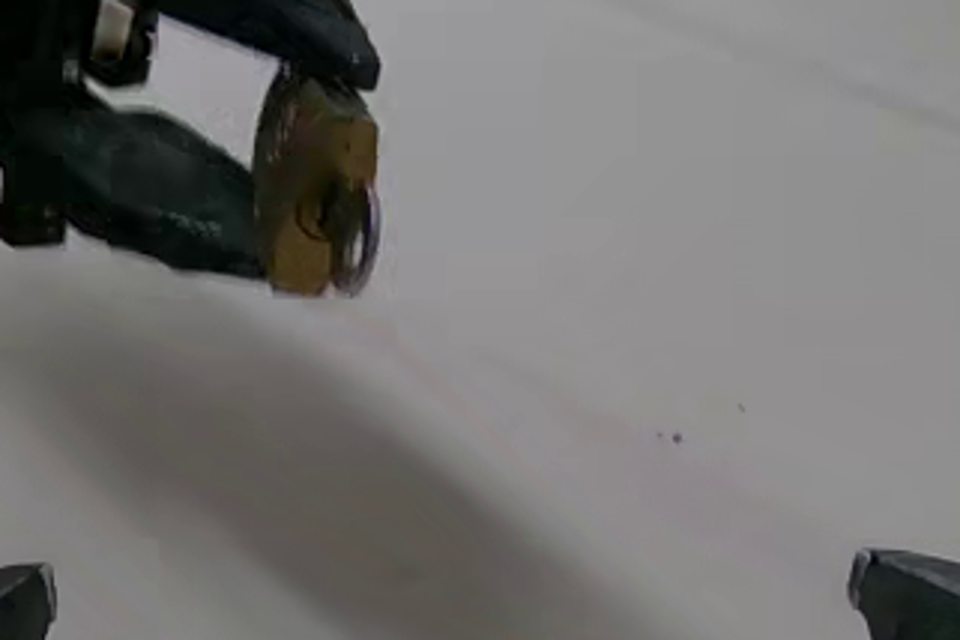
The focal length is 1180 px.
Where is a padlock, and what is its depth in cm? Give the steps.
Position in the image: (312, 177)
Edges: (315, 79), (315, 294)
Apparent size = 294 - 79 = 215 px
True size ≈ 2.9 cm
Distance = focal length · true size / apparent size = 1180 · 2.9 / 215 = 15.9 cm
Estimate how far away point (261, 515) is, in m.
0.262
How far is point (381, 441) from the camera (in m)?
0.274
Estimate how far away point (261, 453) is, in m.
0.277
